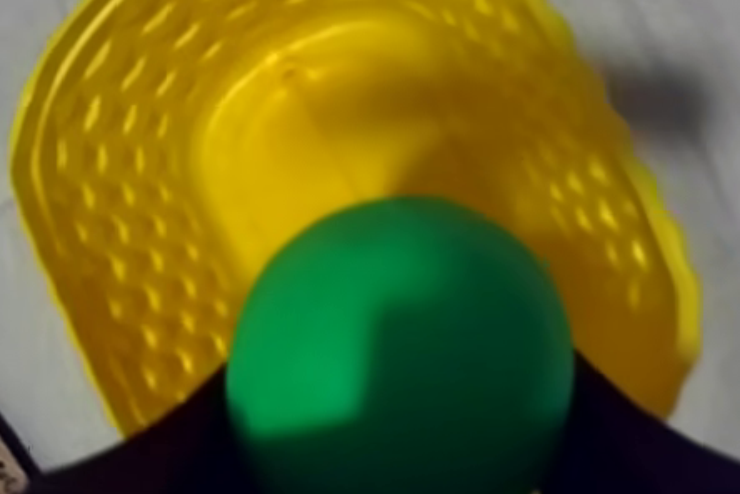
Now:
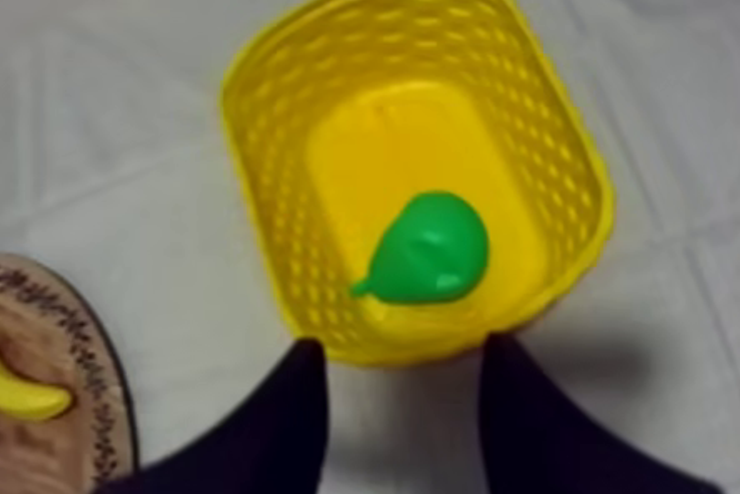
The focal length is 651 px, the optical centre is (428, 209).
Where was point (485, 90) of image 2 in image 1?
[449, 31]
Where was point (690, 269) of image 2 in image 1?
out of view
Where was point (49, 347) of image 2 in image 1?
out of view
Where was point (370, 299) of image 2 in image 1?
hidden
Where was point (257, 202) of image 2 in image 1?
[108, 330]
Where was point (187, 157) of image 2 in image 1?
hidden
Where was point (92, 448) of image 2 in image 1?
out of view
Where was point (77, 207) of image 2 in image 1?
out of view
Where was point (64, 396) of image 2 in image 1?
out of view
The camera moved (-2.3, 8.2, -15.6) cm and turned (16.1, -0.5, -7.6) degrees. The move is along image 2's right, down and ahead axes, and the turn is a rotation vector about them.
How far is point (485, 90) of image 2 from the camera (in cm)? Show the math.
In image 1: (449, 31)
Lens distortion: small
Corrected for the turn = (449, 31) rotated by (-16.1, 0.5, 7.6) degrees = (465, 222)
Parallax in y = 222 − 90 = 132 px
Pixels from centre = 222 − 209 = 13 px
Depth = (focal length × move down − pixels from centre × move ahead) ÷ parallax = (651 × 8.2 − 13 × (-15.6)) ÷ 132 = (5338.2 − (-202.8)) ÷ 132 = 5541 ÷ 132 = 42.0 cm
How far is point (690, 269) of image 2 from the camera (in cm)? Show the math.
In image 1: out of view, so can't triangulate
Estimated depth ≈ 39.5 cm
